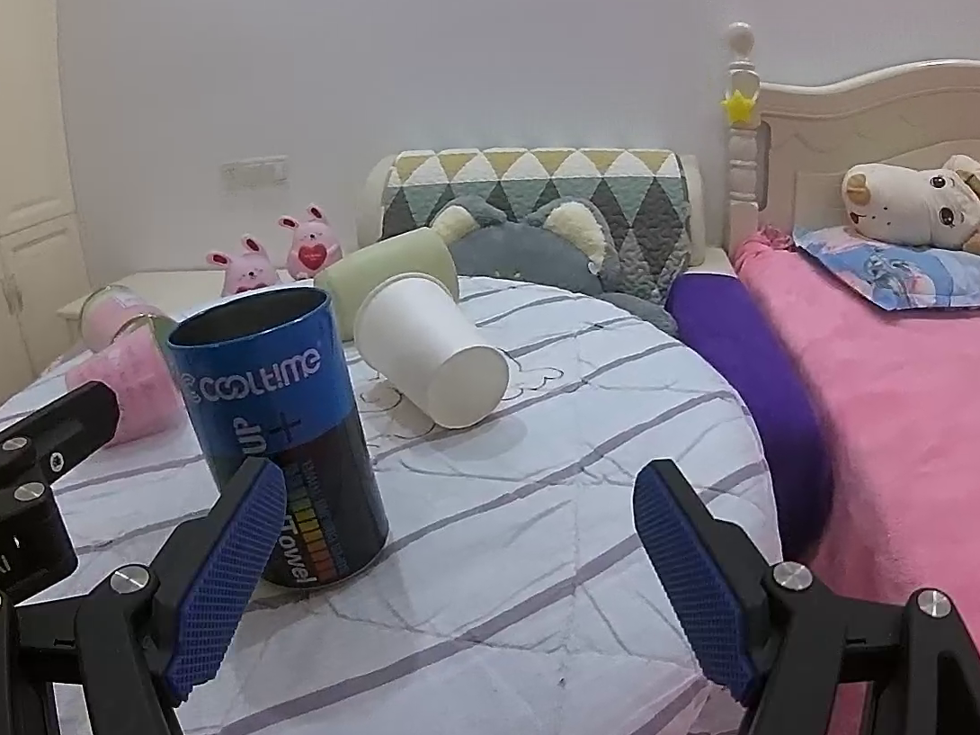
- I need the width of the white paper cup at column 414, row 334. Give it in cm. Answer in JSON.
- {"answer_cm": 5.6}
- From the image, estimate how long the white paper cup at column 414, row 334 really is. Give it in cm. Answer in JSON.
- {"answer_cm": 10.6}
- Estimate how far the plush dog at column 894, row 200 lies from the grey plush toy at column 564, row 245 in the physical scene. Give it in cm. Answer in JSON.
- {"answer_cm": 70.1}
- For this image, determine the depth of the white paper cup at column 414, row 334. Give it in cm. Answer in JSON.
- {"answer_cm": 31.3}
